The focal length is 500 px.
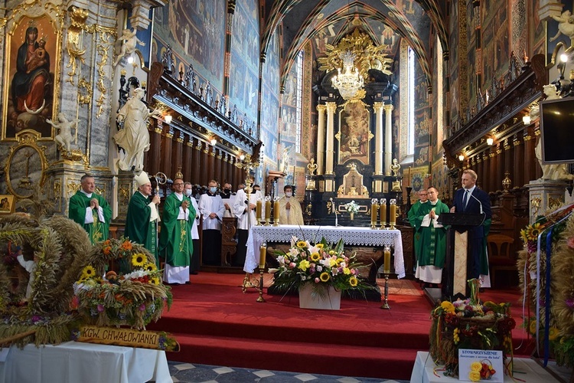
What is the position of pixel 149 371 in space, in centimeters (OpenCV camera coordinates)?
(-111, 145, 401)

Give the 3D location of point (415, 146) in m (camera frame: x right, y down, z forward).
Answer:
(6.87, -2.40, 26.67)

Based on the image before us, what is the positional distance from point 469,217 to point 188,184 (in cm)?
650

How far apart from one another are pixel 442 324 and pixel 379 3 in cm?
2502

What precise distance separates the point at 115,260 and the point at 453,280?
3.80 meters

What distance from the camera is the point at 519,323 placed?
5719 millimetres

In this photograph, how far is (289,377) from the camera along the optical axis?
4.64 meters

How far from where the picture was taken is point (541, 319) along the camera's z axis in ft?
12.4

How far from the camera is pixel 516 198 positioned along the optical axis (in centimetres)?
1083

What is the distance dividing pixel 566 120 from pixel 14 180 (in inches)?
327

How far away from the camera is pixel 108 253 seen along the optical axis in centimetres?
434

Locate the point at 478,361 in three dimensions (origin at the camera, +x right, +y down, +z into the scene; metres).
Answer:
(1.29, 1.14, 3.36)

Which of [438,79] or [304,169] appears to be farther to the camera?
[304,169]

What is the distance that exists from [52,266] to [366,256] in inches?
184

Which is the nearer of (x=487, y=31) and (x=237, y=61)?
(x=487, y=31)

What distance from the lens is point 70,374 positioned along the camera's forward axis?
12.5ft

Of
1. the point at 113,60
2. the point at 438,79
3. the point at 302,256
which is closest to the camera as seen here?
the point at 302,256

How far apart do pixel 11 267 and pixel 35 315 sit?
662mm

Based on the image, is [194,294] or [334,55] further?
[334,55]

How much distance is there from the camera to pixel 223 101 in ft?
55.5

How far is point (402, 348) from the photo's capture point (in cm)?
516

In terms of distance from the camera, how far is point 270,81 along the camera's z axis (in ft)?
79.9

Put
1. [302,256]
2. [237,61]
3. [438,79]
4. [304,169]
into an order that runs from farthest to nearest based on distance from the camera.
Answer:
[304,169]
[438,79]
[237,61]
[302,256]
